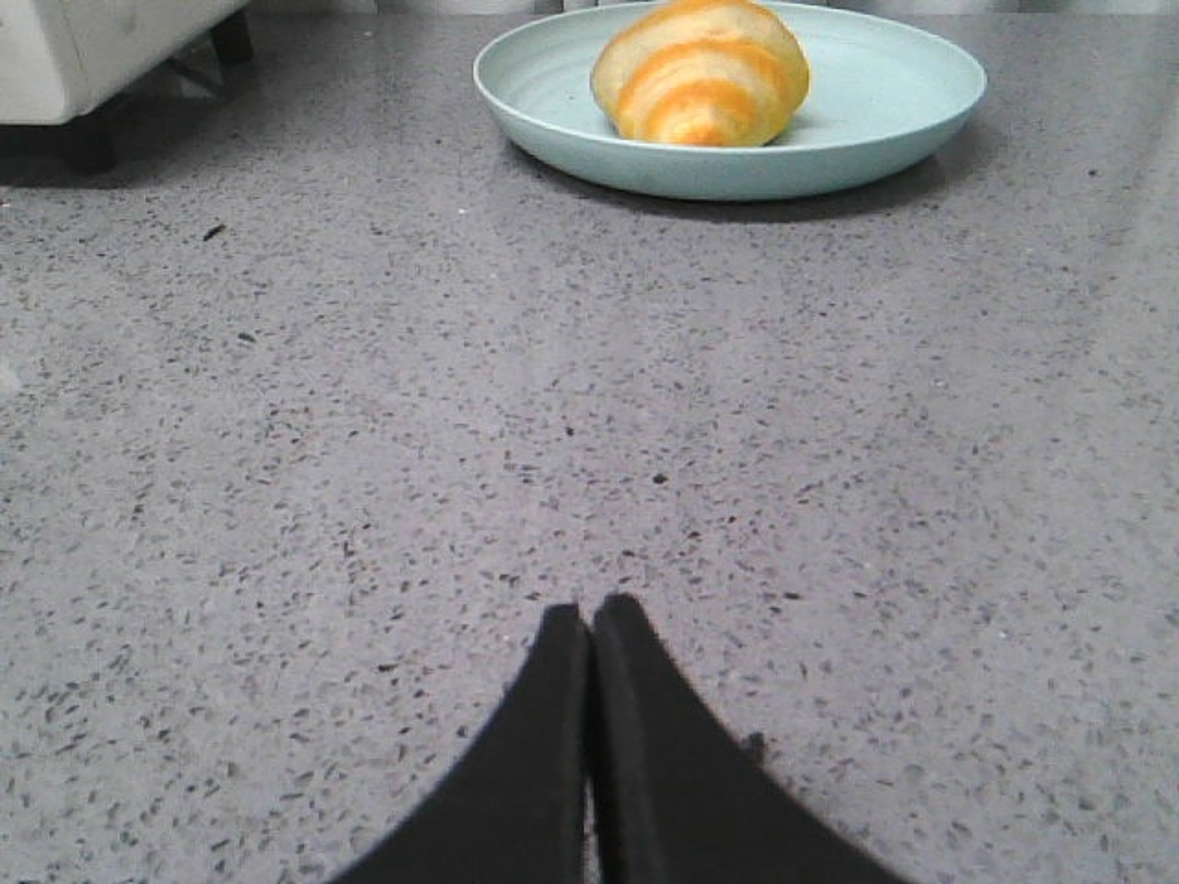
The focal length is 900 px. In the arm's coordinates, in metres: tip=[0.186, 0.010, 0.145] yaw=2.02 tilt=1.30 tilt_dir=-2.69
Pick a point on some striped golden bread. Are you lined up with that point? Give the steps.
Striped golden bread: at (700, 70)
Where the gripper would land, going straight down: (610, 839)
Offset right in the image ≈ 0.042 m
Offset up in the image ≈ 0.260 m
Image right, in the arm's axes = (cos(yaw), sin(yaw)) = (cos(2.02), sin(2.02)) = (-0.434, 0.901)
Image up, in the arm's axes = (-sin(yaw), cos(yaw)) = (-0.901, -0.434)
Move = offset right * image right + offset up * image up = 0.042 * (-0.434, 0.901) + 0.260 * (-0.901, -0.434) = (-0.252, -0.075) m
Target = tip + move = (0.186, 0.010) + (-0.252, -0.075) = (-0.066, -0.065) m
Distance to move = sqrt((-0.252)^2 + (-0.075)^2) = 0.263 m
Lined up (within 0.02 m)? 0.263 >= 0.02, so no
